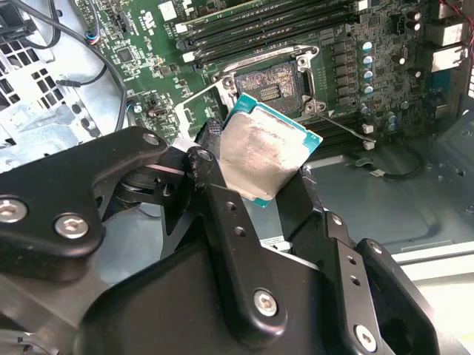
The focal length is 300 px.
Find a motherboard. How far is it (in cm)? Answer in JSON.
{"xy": [364, 64], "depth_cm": 27.1}
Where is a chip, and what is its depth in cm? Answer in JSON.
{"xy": [124, 55], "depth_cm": 27.2}
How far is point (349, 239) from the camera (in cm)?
11.3
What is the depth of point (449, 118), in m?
0.269
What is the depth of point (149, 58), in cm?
27.3
